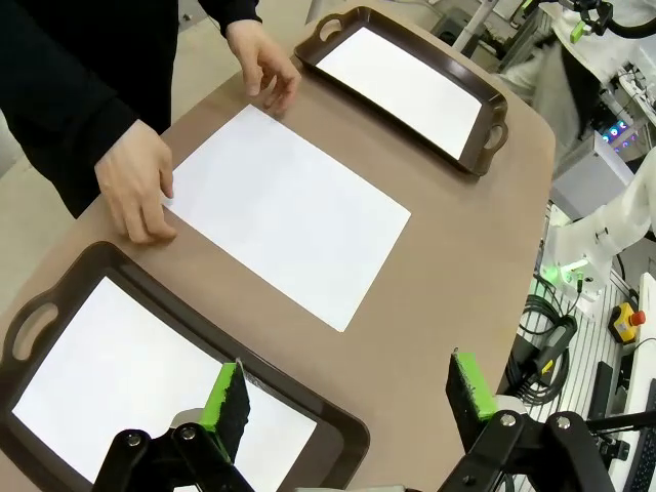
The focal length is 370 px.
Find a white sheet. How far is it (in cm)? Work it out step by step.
Location: (258, 190)
Endpoints: (198, 149), (376, 273)
Size in pixels = sqrt((376 - 198)^2 + (273 - 149)^2) = 217 px
Actual size ≈ 29.9 cm
Depth = focal length * actual size / size in pixels = 370 * 29.9 / 217 = 51.0 cm
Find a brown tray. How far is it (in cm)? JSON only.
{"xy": [488, 135], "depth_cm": 65.8}
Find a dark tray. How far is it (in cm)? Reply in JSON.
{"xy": [331, 456], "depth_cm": 37.8}
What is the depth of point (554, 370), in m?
0.673
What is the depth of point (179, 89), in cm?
161.1
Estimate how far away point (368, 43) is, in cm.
66.7
